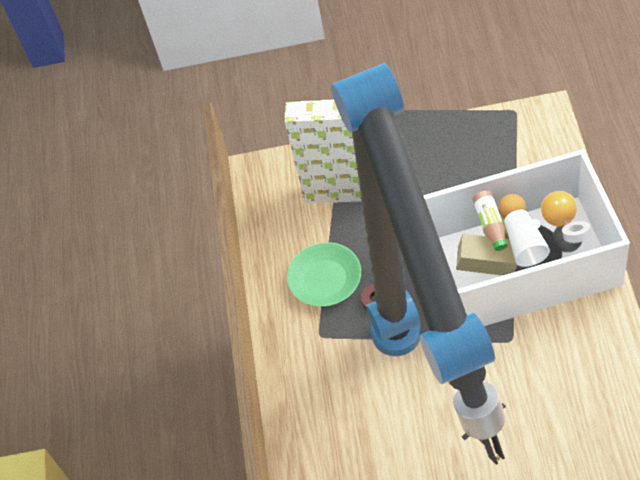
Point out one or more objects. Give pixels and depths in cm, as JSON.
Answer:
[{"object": "bottle", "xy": [490, 219], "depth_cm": 267.6}, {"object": "cup", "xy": [525, 239], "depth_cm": 262.3}]

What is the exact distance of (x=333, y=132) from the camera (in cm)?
272.5

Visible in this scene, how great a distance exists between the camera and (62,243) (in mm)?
4090

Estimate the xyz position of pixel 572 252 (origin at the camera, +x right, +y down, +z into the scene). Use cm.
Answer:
(56.6, 2.8, 278.7)

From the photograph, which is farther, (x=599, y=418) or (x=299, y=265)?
(x=299, y=265)

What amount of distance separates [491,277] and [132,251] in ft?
5.254

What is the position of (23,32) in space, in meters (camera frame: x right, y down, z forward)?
(-1.046, -0.732, 4.381)

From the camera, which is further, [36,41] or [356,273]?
[36,41]

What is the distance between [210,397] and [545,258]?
1.315 m

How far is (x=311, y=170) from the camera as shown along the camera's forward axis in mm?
2847

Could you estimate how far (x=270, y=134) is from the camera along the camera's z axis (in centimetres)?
422.5

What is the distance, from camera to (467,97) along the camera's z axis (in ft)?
13.781

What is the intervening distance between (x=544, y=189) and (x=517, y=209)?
0.126m

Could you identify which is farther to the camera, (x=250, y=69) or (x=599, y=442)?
(x=250, y=69)

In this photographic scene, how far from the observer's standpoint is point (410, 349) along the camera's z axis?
8.836ft

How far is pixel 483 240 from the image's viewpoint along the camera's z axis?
269.6cm

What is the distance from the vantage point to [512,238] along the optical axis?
2.651 m

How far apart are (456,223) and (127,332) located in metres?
1.422
